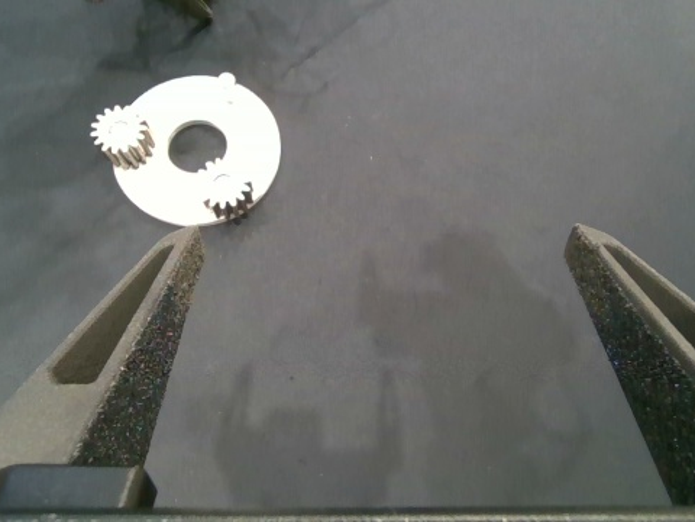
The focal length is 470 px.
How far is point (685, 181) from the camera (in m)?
0.425
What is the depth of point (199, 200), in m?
0.382
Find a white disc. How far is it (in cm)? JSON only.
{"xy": [194, 100], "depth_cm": 40.1}
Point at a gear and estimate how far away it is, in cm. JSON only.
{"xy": [120, 132], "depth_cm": 37.3}
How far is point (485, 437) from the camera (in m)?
0.353
